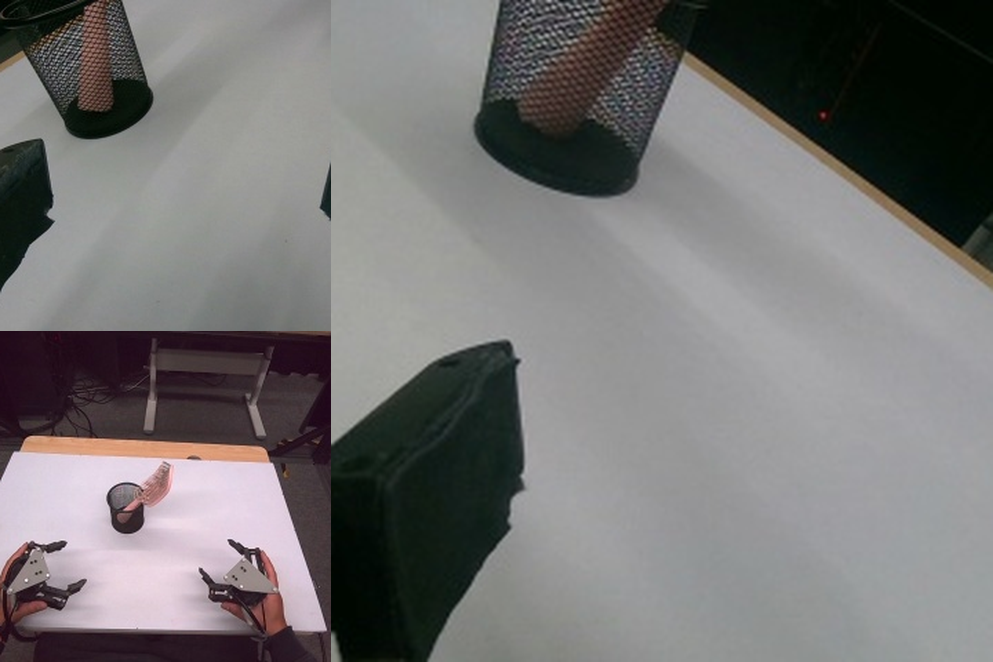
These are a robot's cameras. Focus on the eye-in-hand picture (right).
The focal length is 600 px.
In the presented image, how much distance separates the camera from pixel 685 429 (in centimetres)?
20.2

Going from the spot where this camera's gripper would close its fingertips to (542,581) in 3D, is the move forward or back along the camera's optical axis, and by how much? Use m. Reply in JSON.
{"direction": "forward", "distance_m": 0.037}

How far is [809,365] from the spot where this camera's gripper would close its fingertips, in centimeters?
14.9

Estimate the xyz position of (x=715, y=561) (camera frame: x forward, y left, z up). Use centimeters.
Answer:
(16.8, -1.5, -6.5)

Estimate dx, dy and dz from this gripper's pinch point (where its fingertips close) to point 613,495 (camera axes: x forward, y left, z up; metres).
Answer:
(0.062, 0.033, -0.040)

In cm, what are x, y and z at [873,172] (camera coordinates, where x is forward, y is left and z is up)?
(172.3, -62.5, 47.0)

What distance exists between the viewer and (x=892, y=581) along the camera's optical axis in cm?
18.3

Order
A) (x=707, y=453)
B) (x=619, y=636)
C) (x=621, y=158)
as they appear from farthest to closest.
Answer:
(x=621, y=158), (x=707, y=453), (x=619, y=636)

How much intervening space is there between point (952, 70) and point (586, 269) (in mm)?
1001

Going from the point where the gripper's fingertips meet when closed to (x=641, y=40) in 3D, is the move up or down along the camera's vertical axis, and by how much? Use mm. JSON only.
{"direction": "up", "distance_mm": 127}

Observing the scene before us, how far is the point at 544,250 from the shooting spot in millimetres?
247

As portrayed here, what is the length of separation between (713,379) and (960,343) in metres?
0.176

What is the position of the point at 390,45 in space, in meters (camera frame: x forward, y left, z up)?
(0.333, 0.144, 0.153)

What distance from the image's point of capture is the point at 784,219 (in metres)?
0.356

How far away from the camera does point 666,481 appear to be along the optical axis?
0.600 ft

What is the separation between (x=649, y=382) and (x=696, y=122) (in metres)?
0.271

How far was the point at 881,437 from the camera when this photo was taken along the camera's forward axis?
0.234 meters

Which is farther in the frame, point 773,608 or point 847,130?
point 847,130

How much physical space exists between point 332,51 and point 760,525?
0.975 ft

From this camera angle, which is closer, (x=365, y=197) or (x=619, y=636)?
(x=619, y=636)

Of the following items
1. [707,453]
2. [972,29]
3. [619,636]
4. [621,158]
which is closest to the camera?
[619,636]

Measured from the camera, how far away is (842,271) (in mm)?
332

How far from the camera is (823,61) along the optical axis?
5.753 ft

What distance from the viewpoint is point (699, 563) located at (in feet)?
0.544

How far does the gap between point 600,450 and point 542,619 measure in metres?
0.052

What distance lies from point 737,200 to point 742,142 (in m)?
0.100

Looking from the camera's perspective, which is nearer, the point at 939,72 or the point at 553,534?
the point at 553,534
